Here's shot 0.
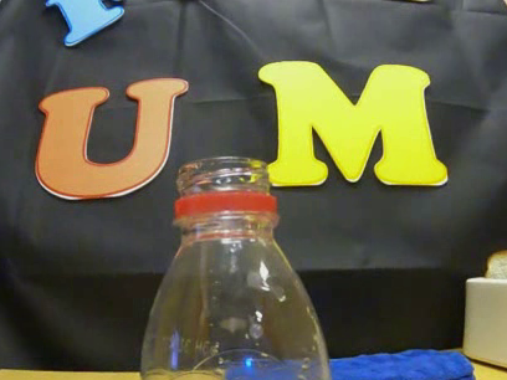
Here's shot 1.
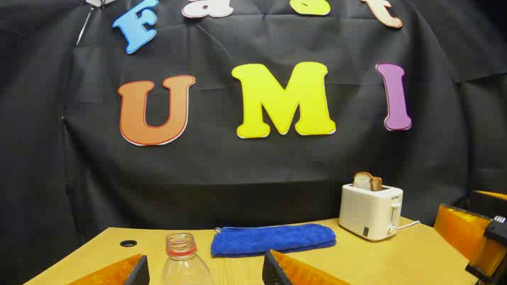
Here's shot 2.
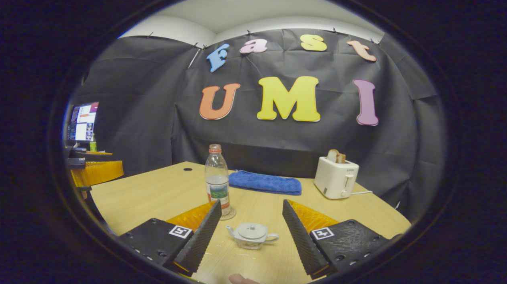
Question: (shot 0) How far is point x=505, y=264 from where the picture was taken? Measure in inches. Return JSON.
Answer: {"value_in": 21.4}

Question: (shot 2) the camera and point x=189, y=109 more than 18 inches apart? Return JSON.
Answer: {"value": true}

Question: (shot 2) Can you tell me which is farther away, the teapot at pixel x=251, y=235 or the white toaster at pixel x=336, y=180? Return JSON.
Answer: {"value": "white toaster"}

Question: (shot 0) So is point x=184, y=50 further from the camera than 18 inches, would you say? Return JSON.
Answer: {"value": true}

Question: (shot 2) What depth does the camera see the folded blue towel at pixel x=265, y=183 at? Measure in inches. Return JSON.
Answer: {"value_in": 20.4}

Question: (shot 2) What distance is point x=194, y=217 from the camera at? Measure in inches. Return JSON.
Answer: {"value_in": 3.4}

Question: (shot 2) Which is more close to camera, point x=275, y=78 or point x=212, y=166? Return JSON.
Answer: {"value": "point x=212, y=166"}

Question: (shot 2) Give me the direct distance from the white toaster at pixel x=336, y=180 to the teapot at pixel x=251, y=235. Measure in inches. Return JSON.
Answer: {"value_in": 14.9}

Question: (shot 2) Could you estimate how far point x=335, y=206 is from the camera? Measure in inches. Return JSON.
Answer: {"value_in": 12.8}

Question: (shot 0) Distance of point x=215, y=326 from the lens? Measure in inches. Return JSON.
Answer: {"value_in": 3.7}

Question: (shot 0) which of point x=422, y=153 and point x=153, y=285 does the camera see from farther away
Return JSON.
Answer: {"value": "point x=422, y=153"}

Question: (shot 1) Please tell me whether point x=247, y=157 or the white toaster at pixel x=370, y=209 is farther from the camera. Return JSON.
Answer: {"value": "point x=247, y=157"}

